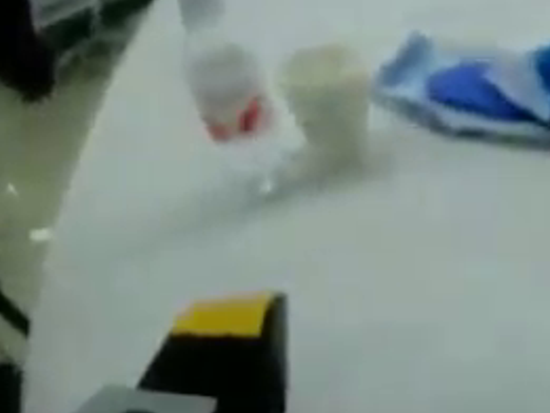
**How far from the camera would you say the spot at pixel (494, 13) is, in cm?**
48.5 cm.

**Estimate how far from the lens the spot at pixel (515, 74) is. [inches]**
12.6 in.

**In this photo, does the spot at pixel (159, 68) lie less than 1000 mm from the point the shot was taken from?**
Yes.

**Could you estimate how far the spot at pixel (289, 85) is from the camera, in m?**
0.328 m.

